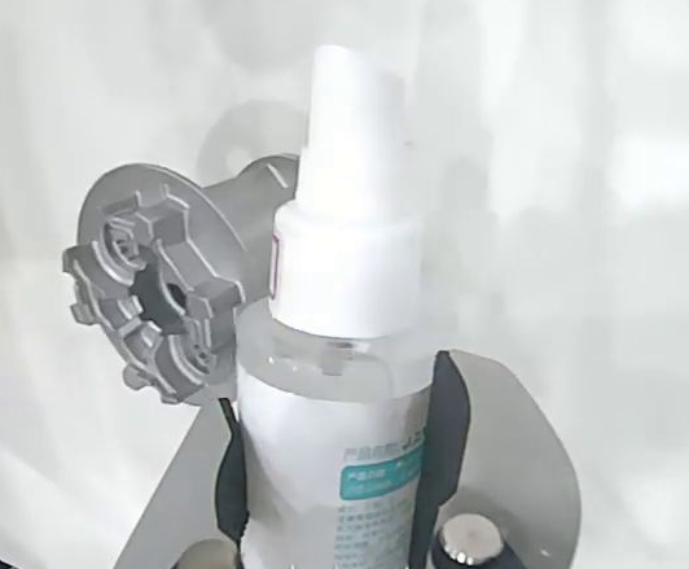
Query: Quick sanity check: the spot at pixel column 152, row 393 more than 20 cm out from the camera?
A. No
B. Yes
Result: B
Query: In this picture, how far from the camera is the spot at pixel column 297, row 325?
A. 21.4 cm
B. 9.9 cm
C. 46.1 cm
Result: B
Query: Could you estimate how far the table located at column 583, row 16 is from the camera?
A. 7.7 cm
B. 13.1 cm
Result: B
Query: Please identify which of the spot at pixel column 399, row 25 and the spot at pixel column 381, row 552 is nearest the camera.
A. the spot at pixel column 399, row 25
B. the spot at pixel column 381, row 552
Result: B
